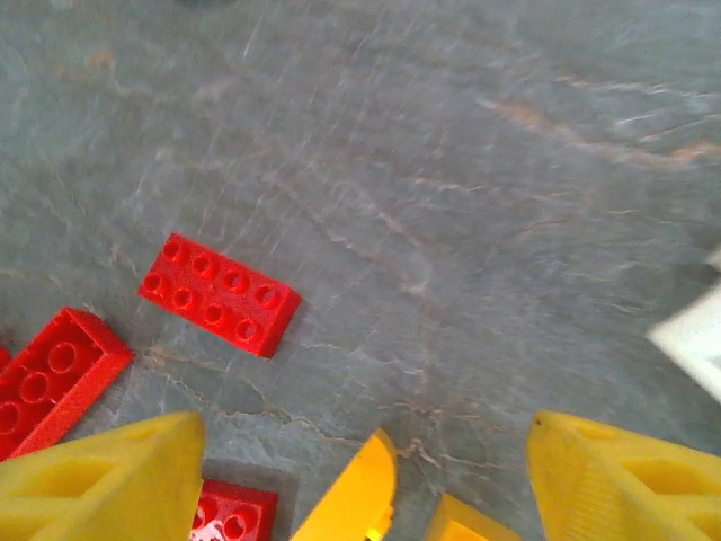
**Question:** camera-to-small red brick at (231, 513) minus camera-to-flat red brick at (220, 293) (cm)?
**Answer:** -2.6 centimetres

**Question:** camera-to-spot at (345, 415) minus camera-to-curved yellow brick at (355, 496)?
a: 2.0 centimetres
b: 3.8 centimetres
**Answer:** b: 3.8 centimetres

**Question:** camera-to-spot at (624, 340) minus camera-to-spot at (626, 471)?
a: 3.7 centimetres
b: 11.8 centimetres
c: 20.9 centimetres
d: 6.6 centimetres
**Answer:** b: 11.8 centimetres

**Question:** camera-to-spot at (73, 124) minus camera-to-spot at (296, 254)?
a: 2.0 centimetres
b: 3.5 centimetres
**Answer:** b: 3.5 centimetres

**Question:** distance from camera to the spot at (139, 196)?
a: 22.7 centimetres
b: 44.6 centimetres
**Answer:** a: 22.7 centimetres

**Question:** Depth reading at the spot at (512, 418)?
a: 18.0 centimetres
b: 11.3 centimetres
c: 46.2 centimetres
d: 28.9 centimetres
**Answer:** a: 18.0 centimetres

